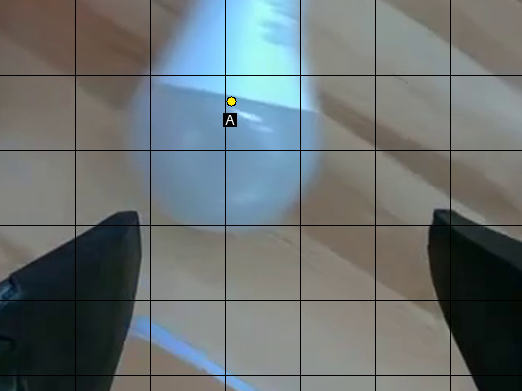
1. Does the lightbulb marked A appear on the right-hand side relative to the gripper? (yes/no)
no
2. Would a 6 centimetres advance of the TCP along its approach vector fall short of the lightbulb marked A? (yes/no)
no
